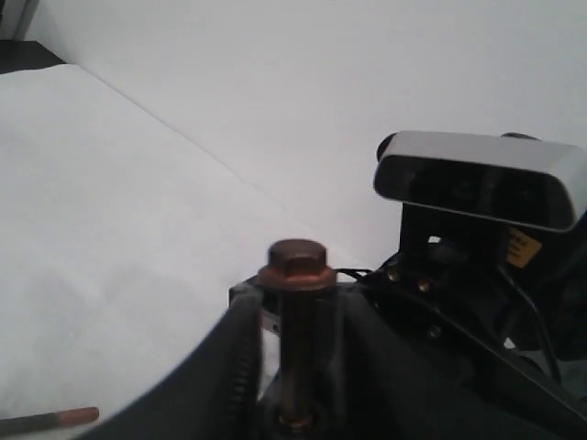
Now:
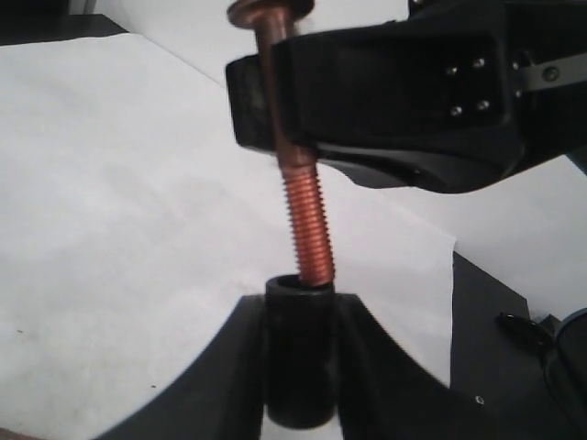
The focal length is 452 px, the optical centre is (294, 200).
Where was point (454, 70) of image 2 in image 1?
moved
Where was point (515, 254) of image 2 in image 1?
hidden
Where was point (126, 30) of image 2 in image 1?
[62, 60]
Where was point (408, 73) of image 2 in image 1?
moved
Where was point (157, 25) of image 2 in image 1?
[96, 57]
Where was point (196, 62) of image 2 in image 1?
[138, 97]
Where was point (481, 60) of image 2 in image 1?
moved
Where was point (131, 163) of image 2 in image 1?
[82, 214]
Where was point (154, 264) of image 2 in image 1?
[114, 323]
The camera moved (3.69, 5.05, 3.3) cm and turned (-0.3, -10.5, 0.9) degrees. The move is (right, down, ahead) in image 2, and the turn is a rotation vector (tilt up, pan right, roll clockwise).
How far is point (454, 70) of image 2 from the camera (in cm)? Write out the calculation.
In image 1: it moved, so can't triangulate
Estimated depth ≈ 11.7 cm
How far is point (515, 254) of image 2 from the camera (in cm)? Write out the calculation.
In image 1: hidden, so can't triangulate
Estimated depth ≈ 60.1 cm
